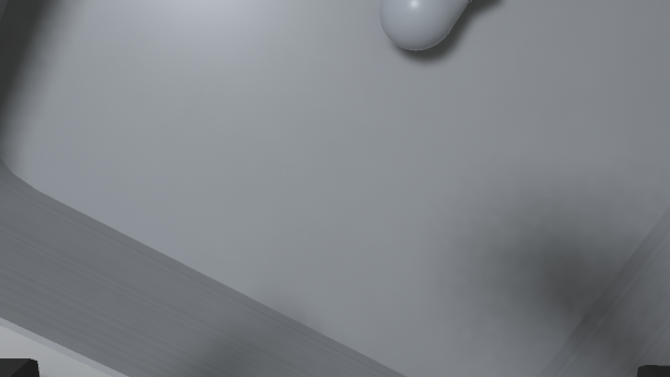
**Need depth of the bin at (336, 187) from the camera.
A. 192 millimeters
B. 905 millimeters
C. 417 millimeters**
A

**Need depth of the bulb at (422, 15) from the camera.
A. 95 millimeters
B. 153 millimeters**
B

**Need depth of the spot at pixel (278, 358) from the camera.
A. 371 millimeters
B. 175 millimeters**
B

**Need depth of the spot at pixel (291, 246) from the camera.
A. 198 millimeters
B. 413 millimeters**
A

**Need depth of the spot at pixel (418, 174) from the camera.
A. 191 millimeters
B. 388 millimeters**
A

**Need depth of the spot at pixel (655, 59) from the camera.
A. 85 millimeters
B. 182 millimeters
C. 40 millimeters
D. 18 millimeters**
B

